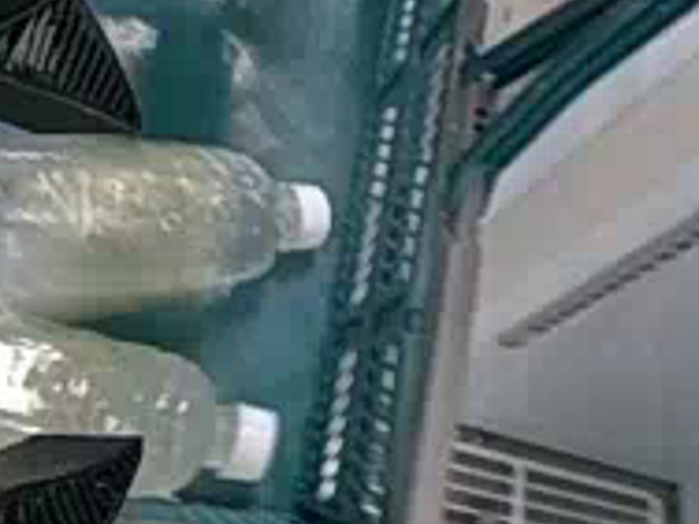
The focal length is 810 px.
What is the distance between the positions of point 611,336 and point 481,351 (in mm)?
91

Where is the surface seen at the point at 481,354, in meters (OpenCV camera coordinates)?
(0.094, 0.066, 0.565)

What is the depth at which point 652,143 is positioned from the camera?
356 mm

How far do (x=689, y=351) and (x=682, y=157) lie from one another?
21.1cm

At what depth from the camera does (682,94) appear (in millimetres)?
329

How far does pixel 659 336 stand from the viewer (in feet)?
1.678

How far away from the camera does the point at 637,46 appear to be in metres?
0.182

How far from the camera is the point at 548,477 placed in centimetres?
72.5

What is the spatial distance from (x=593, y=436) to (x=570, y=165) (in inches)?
15.05

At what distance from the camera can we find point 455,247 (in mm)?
237

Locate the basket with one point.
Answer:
[444, 377]

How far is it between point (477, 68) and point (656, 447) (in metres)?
0.561

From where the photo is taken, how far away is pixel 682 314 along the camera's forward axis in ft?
1.580

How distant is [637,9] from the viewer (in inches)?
6.90

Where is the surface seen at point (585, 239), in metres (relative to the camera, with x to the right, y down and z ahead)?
(0.126, -0.012, 0.424)
